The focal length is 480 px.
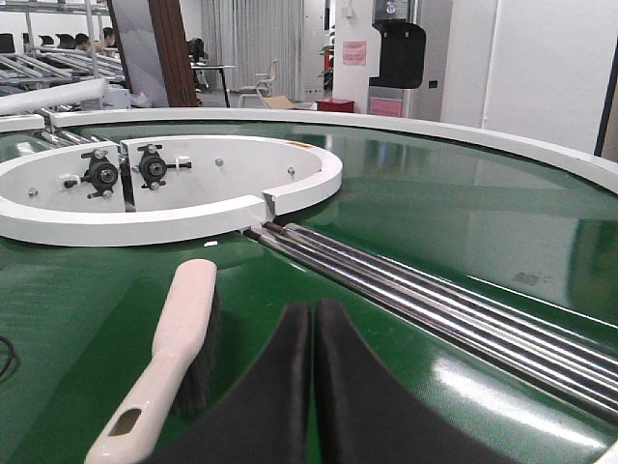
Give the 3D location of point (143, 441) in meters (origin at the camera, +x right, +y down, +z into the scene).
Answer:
(-0.075, 0.102, 0.217)

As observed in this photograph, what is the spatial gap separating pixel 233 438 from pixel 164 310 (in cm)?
32.9

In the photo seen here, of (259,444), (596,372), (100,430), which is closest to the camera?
(259,444)

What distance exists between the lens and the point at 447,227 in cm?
70.6

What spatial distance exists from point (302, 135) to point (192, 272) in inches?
41.36

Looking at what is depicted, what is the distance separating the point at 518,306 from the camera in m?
0.492

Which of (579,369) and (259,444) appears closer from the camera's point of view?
(259,444)

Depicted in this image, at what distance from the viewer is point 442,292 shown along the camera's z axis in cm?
52.0

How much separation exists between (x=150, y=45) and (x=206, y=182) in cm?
115.6

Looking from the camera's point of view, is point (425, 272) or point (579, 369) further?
point (425, 272)

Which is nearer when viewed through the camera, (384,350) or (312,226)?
(384,350)

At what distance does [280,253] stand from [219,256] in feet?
0.257

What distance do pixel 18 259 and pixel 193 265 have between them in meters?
0.277

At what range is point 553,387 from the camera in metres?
0.377

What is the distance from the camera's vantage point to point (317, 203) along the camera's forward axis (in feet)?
2.686

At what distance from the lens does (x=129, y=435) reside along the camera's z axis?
8.46 inches

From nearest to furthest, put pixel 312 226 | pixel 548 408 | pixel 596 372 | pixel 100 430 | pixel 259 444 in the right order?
pixel 259 444 → pixel 100 430 → pixel 548 408 → pixel 596 372 → pixel 312 226

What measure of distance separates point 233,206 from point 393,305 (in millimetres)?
281

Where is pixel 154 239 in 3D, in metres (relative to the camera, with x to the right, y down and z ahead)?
(-0.201, 0.031, 0.617)

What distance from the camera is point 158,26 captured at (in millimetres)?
1935

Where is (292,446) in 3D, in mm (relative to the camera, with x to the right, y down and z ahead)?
(-2, 32, 66)

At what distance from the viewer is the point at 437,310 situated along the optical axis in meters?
0.485

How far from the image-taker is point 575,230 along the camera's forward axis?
69.7 centimetres
